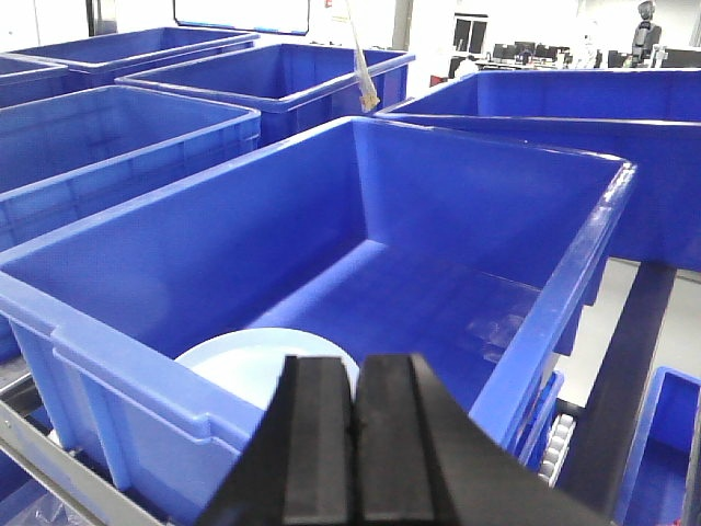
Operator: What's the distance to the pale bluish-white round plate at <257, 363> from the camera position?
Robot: 20in
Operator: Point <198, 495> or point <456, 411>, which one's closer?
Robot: point <456, 411>
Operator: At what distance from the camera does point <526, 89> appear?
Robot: 38in
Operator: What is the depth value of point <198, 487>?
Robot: 13in
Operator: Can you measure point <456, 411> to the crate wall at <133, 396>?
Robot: 9in
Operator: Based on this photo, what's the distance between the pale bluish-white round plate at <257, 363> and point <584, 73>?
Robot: 29in
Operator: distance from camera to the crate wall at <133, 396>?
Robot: 11in
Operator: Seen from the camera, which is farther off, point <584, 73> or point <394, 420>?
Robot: point <584, 73>
